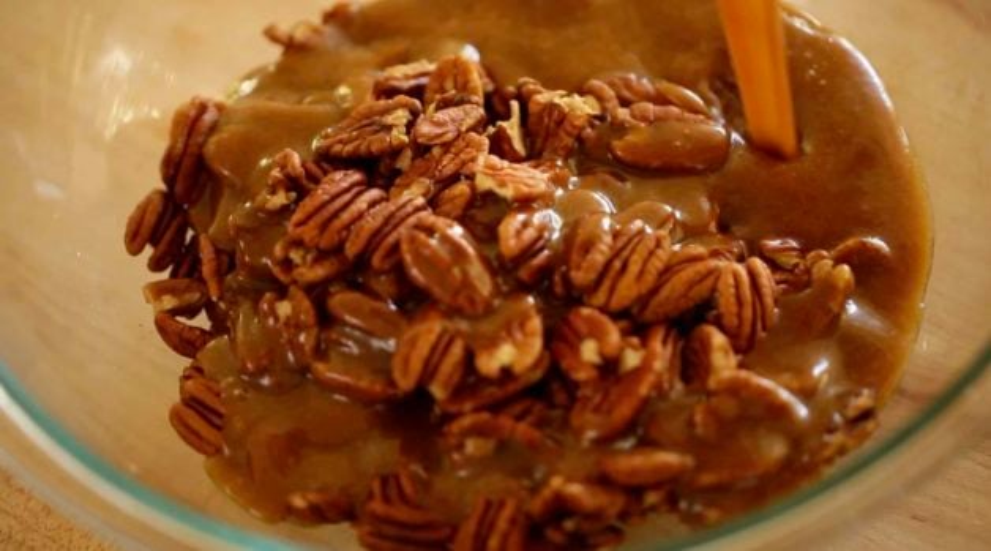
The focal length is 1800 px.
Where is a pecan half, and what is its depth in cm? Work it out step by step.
Location: (190, 149)
Endpoints: (177, 201), (201, 98)
Size in the image = sqrt((201 - 177)**2 + (201 - 98)**2) = 106 px
Physical size ~ 2.9 cm
Depth = focal length * physical size / size in the image = 1800 * 2.9 / 106 = 49.2 cm
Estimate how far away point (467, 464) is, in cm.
43.0
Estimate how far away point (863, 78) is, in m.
0.489
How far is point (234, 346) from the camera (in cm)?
46.1
